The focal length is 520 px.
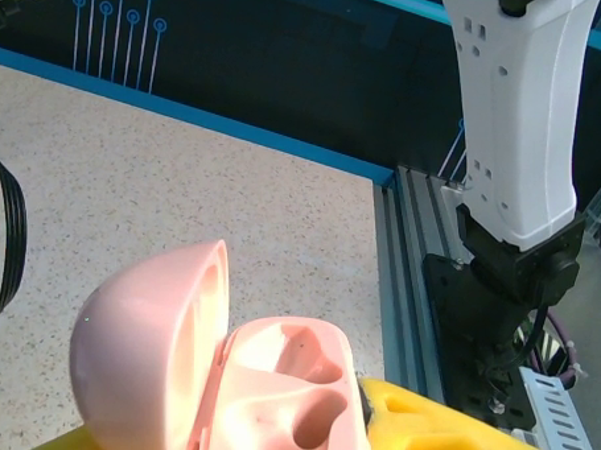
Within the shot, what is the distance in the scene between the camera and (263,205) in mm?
556

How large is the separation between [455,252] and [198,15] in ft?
1.428

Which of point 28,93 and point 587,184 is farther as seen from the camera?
point 587,184

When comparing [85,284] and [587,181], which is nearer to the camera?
[85,284]

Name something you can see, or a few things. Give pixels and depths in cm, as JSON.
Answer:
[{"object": "open charging case", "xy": [285, 434], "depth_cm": 6.3}]

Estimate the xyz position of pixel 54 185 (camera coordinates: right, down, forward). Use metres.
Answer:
(-0.233, -0.037, 0.476)

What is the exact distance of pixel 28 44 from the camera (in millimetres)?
693

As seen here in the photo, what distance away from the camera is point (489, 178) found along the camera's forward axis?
0.342 meters

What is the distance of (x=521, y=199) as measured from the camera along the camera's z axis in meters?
0.337

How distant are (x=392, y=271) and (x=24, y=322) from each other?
0.344 metres

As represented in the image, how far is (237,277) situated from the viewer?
44.8cm

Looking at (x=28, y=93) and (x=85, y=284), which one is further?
(x=28, y=93)

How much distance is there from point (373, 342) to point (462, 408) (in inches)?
3.34

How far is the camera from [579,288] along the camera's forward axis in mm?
614

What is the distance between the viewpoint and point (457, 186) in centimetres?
74.1

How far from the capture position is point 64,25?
675 millimetres

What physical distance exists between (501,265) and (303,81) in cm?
39.7

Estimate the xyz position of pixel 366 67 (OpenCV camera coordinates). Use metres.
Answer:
(0.086, -0.205, 0.673)
